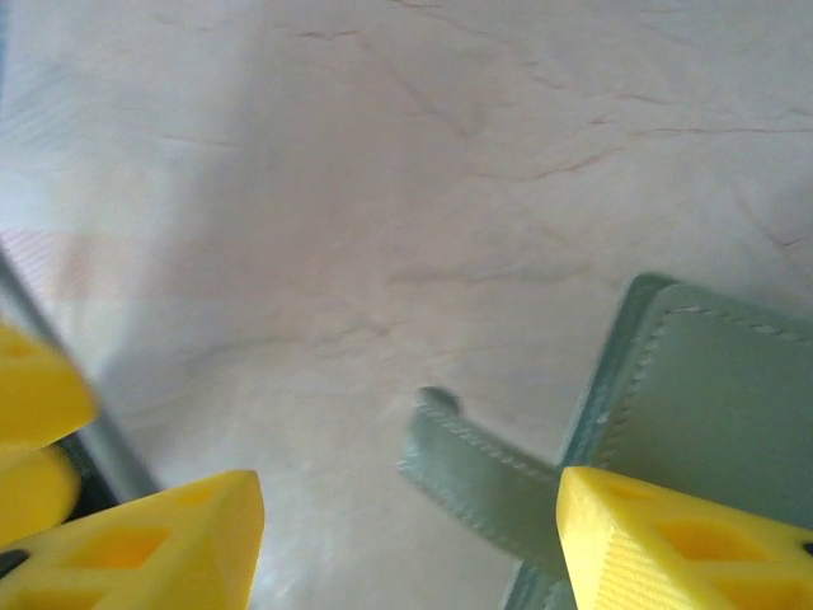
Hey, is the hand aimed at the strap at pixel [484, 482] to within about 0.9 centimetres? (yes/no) No.
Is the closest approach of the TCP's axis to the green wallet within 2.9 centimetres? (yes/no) No.
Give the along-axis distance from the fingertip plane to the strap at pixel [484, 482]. 1.3 centimetres.
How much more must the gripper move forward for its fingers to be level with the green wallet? 0.7 centimetres.
